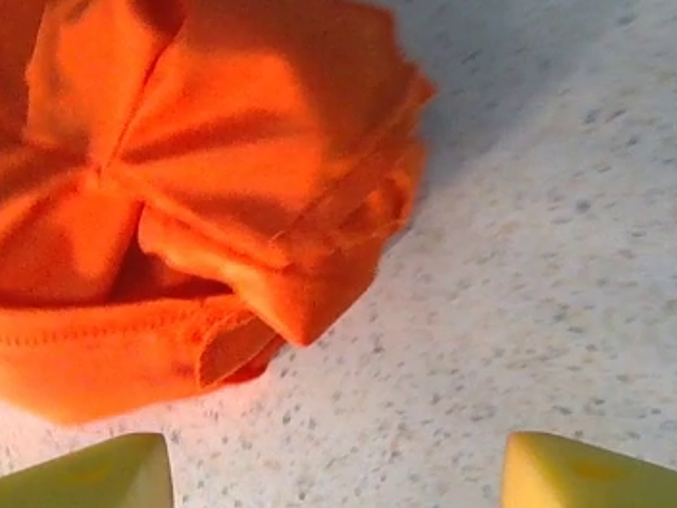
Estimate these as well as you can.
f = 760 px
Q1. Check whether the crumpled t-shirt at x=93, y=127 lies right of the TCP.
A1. no

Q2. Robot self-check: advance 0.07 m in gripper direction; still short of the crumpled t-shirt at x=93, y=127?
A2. yes

